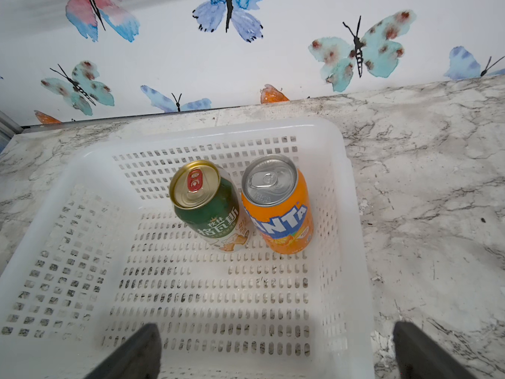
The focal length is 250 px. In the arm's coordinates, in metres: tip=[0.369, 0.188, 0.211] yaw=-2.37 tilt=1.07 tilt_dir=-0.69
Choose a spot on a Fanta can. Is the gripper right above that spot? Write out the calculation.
Fanta can: pixel (279, 214)
Spot straight below the gripper: (307, 365)
Offset right in the image ≈ -0.011 m
Offset up in the image ≈ 0.103 m
Image right, in the arm's axes = (cos(yaw), sin(yaw)) = (cos(-2.37), sin(-2.37)) = (-0.717, -0.697)
Image up, in the arm's axes = (-sin(yaw), cos(yaw)) = (0.697, -0.717)
Move = offset right × image right + offset up × image up = -0.011 × (-0.717, -0.697) + 0.103 × (0.697, -0.717) = (0.080, -0.066) m
Goal = tip + move = (0.369, 0.188) + (0.080, -0.066) = (0.449, 0.122) m
Length of the move = √(0.080² + (-0.066)²) = 0.104 m
Lined up (within 0.02 m)? 0.104 ≥ 0.02, so no
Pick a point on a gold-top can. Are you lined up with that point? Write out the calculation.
Gold-top can: pixel (205, 206)
Spot straight below the gripper: (307, 365)
Offset right in the image ≈ -0.080 m
Offset up in the image ≈ 0.113 m
Image right, in the arm's axes = (cos(yaw), sin(yaw)) = (cos(-2.37), sin(-2.37)) = (-0.717, -0.697)
Image up, in the arm's axes = (-sin(yaw), cos(yaw)) = (0.697, -0.717)
Move = offset right × image right + offset up × image up = -0.080 × (-0.717, -0.697) + 0.113 × (0.697, -0.717) = (0.136, -0.025) m
Goal = tip + move = (0.369, 0.188) + (0.136, -0.025) = (0.505, 0.163) m
Length of the move = √(0.136² + (-0.025)²) = 0.138 m
Lined up (within 0.02 m)? 0.138 ≥ 0.02, so no
